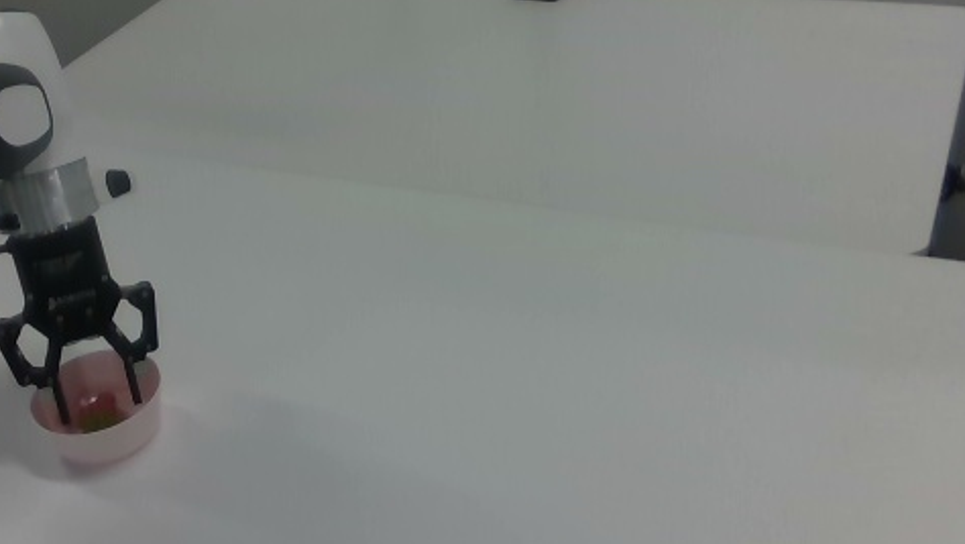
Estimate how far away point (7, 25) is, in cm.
98.7
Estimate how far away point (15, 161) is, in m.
0.951
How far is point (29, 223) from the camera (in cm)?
101.7
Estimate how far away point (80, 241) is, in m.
1.041
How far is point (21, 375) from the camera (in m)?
1.068
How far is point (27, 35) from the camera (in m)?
1.000
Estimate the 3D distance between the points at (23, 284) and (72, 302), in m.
0.044
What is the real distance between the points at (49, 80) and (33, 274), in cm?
16.2
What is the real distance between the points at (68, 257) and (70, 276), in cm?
1.6
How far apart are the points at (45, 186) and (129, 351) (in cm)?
16.8
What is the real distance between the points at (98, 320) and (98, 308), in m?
0.011
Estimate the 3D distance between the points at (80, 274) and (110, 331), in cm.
6.2
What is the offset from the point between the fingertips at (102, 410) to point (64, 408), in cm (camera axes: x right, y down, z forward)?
-3.0, -0.4, -1.9
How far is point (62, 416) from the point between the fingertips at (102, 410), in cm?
3.7
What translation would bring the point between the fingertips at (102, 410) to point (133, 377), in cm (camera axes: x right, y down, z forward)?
2.9, -3.0, -1.0
